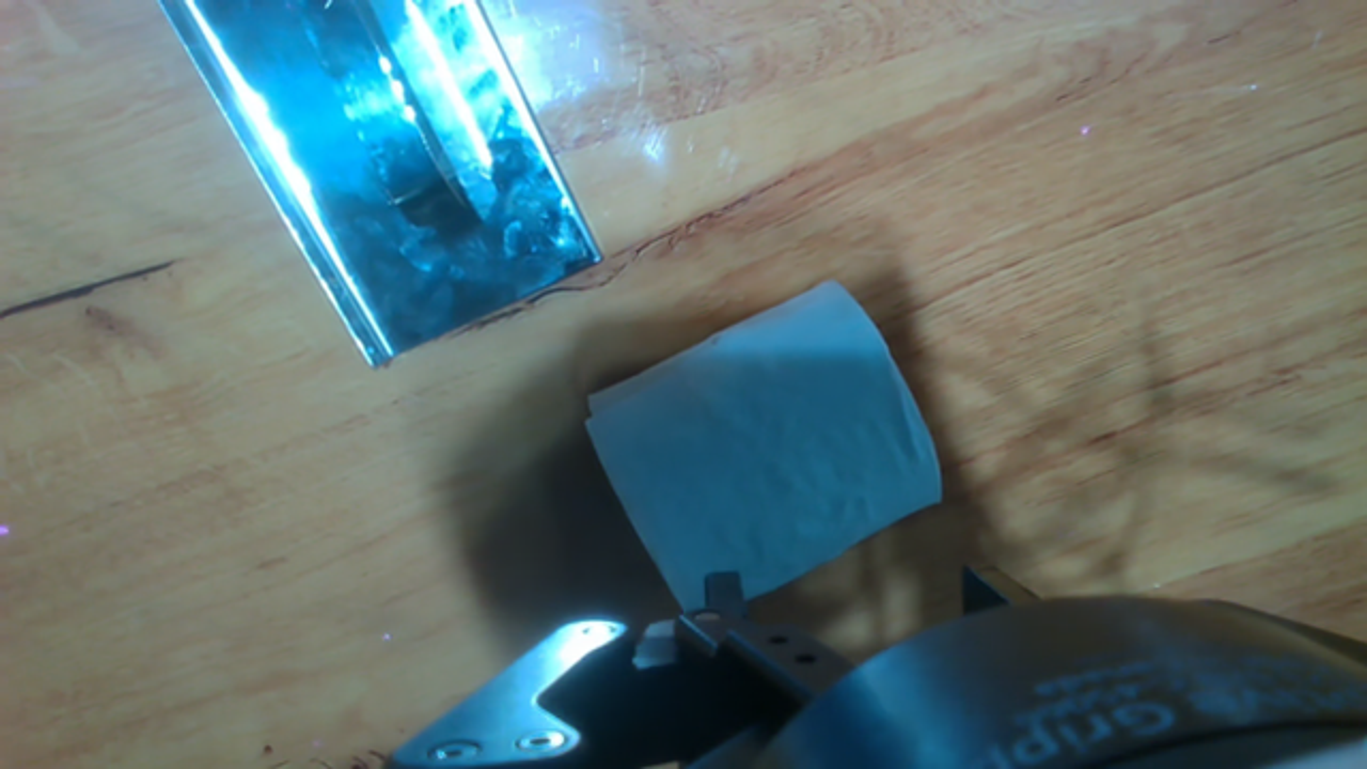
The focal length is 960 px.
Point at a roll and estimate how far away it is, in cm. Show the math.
Pixel: (763, 471)
Endpoints: (630, 518), (906, 383)
Size in pixels = sqrt((906 - 630)^2 + (518 - 383)^2) = 307 px
Actual size ≈ 10.7 cm
Distance from the camera = focal length * actual size / size in pixels = 960 * 10.7 / 307 = 33.5 cm
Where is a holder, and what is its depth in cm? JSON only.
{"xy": [385, 174], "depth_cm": 37.5}
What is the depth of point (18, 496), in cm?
38.6
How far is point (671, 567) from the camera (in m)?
0.335
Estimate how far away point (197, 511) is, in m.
0.397
